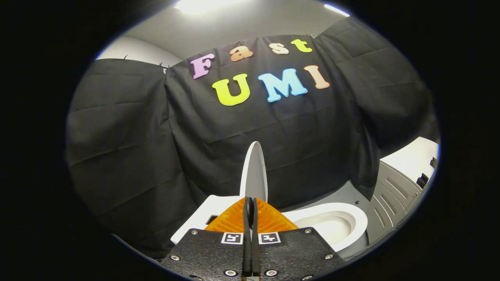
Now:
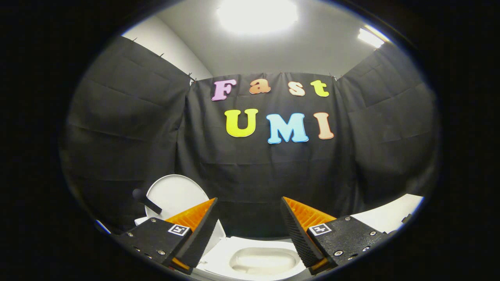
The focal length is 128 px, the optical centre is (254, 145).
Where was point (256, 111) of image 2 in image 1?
[245, 75]
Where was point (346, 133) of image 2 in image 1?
[340, 81]
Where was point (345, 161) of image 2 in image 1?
[347, 109]
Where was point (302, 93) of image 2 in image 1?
[286, 51]
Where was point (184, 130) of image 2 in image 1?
[175, 117]
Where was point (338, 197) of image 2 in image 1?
[351, 144]
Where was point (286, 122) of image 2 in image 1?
[280, 79]
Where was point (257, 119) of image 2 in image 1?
[249, 82]
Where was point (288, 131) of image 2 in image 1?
[285, 86]
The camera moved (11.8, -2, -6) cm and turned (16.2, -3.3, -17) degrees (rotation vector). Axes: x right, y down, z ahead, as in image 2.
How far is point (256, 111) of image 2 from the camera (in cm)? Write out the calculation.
Match in image 1: (245, 75)
Lens distortion: too large to triangulate
Depth by eye: about 115.4 cm
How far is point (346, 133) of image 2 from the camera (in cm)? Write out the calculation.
Match in image 1: (340, 81)
Lens distortion: too large to triangulate
Depth by eye: about 97.5 cm
